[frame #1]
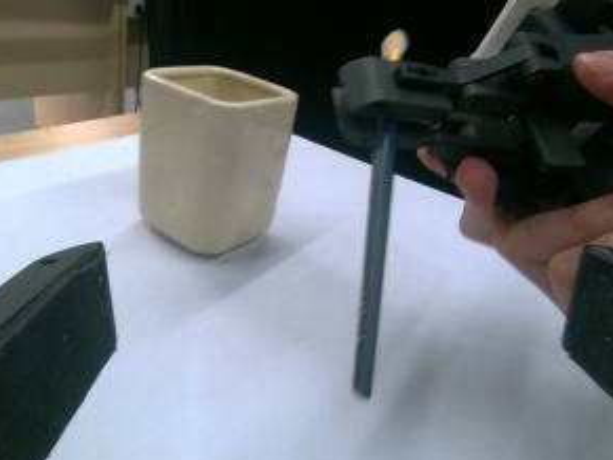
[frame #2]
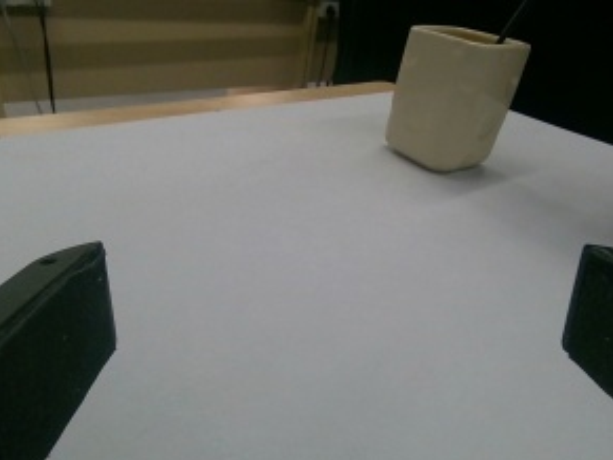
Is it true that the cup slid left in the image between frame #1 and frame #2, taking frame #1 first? no
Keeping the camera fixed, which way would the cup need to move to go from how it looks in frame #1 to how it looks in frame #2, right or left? right
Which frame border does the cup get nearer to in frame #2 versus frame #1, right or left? right
